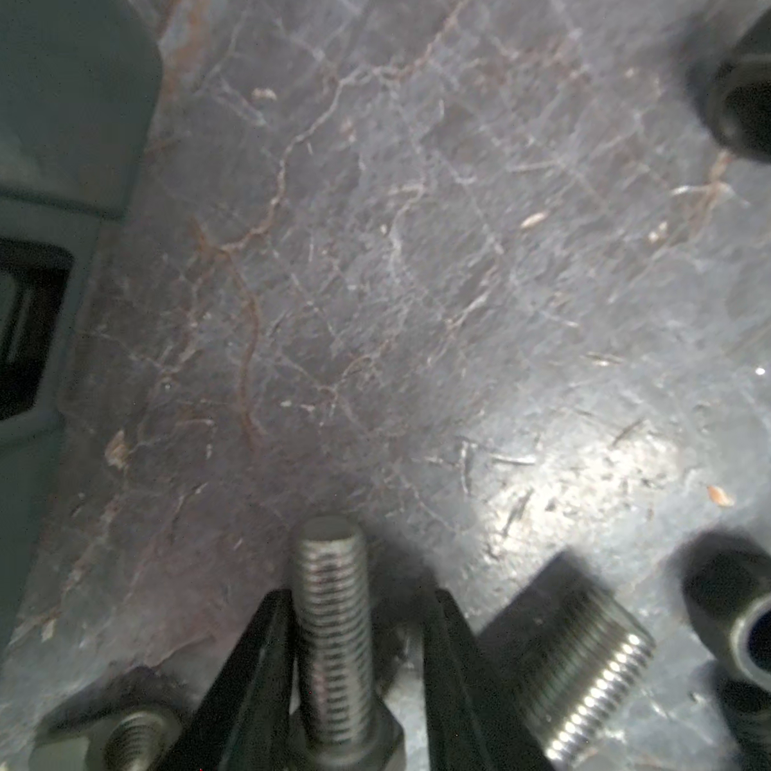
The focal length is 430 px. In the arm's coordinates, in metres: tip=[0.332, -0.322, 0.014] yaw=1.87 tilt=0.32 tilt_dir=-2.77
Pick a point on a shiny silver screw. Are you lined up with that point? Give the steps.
Shiny silver screw: at (348, 734)
Going straight down, the gripper lands at: (351, 620)
Offset right in the image ≈ -0.001 m
Offset up in the image ≈ -0.012 m
Image right, in the arm's axes = (cos(yaw), sin(yaw)) = (cos(1.87), sin(1.87)) = (-0.295, 0.956)
Image up, in the arm's axes = (-sin(yaw), cos(yaw)) = (-0.956, -0.295)
Move = offset right · image right + offset up · image up = -0.001 · (-0.295, 0.956) + (-0.012) · (-0.956, -0.295) = (0.012, 0.003) m
Target = tip + move = (0.332, -0.322) + (0.012, 0.003) = (0.344, -0.319) m
Length of the move = √(0.012² + 0.003²) = 0.012 m
Lined up (within 0.02 m)? 0.012 < 0.02, so yes
